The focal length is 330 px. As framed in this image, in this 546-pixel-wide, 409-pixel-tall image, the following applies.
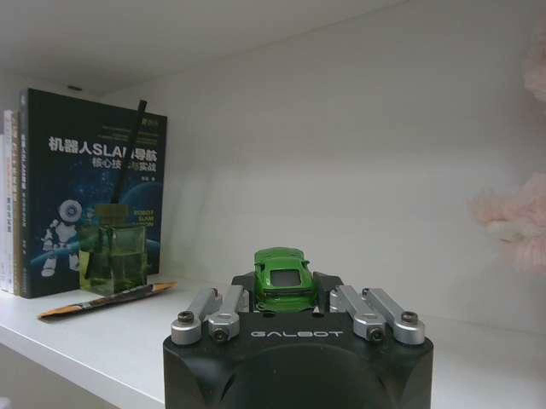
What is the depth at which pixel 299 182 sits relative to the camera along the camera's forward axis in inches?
16.04

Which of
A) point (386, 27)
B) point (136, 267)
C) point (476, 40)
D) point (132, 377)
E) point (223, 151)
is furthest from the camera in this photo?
point (223, 151)

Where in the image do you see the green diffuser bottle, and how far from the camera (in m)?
[113,258], 0.400 m

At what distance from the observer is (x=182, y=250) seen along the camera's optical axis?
1.702 feet

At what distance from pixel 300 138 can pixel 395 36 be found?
146 millimetres

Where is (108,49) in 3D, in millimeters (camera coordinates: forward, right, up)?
(444, -214, 211)

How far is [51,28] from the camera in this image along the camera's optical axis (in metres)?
0.39

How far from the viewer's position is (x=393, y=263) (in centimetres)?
34.9

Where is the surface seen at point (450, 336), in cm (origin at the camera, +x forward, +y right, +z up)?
(28.3, 15.6, -11.0)

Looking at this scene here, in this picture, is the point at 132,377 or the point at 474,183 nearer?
the point at 132,377

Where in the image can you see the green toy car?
(281, 278)

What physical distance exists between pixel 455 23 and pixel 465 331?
0.938ft

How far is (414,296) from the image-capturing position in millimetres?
339

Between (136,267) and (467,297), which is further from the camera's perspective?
(136,267)

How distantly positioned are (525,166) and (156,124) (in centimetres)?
46.9

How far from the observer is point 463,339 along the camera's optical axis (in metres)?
0.28

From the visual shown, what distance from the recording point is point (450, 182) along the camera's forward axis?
0.32 metres

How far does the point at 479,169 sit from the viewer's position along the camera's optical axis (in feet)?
1.00

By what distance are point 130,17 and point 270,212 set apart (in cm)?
27.5
